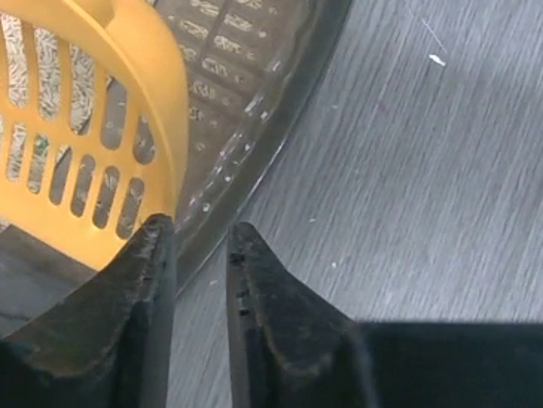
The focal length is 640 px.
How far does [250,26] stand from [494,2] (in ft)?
0.45

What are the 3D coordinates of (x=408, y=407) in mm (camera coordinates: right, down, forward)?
(7, 10, 34)

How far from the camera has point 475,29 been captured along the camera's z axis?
317 millimetres

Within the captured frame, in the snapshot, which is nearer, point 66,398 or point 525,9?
point 66,398

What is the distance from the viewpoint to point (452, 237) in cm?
31.5

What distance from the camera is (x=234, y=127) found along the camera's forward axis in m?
0.25

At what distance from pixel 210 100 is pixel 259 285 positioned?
158 mm

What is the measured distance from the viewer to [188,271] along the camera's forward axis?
0.26m

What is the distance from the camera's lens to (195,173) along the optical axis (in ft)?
0.82

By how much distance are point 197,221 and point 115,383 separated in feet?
0.61

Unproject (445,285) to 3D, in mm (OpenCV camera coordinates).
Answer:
(80, 37, 314)

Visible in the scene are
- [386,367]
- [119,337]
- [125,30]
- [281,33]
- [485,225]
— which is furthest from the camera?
[485,225]

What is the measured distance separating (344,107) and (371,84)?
0.057ft

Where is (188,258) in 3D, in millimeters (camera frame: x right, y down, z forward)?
(-33, 21, 252)

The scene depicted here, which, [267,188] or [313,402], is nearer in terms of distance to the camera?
[313,402]

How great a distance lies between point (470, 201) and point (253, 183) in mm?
117

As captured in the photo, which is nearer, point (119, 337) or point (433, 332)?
point (433, 332)

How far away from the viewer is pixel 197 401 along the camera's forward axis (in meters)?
0.32

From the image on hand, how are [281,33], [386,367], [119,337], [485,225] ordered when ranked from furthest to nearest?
[485,225]
[281,33]
[119,337]
[386,367]

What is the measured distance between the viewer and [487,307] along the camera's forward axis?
313 millimetres

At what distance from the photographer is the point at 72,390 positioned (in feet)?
0.14

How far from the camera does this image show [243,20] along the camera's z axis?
0.25 m

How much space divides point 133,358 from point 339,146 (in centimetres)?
25.1
